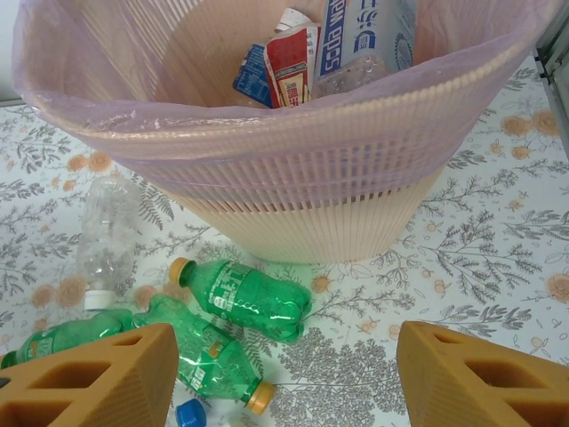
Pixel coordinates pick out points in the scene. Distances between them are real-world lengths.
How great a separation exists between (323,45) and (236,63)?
16.9 centimetres

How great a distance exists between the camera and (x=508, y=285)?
36.7 centimetres

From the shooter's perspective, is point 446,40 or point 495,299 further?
point 495,299

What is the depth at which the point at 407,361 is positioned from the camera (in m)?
0.088

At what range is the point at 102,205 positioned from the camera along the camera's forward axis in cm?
49.2

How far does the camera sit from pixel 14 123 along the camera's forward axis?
1.931 ft

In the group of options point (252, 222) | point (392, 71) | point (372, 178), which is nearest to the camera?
point (372, 178)

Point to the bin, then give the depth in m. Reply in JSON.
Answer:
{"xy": [293, 205], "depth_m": 0.208}

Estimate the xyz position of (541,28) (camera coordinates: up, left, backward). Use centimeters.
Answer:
(6.5, -9.0, -12.2)

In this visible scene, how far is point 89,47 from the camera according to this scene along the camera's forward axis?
0.204 meters

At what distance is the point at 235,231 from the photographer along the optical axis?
0.912ft

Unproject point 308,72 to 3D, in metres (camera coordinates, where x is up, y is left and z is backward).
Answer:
(0.104, -0.017, -0.259)

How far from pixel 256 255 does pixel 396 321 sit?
0.167 meters

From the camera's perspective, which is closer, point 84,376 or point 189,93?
point 84,376

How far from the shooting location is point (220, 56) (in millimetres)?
362

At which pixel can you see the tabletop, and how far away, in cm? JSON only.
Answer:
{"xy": [498, 258], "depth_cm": 37.8}

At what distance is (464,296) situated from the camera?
37.0 centimetres

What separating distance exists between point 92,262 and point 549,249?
1.773ft

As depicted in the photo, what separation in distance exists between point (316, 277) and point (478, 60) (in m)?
0.314
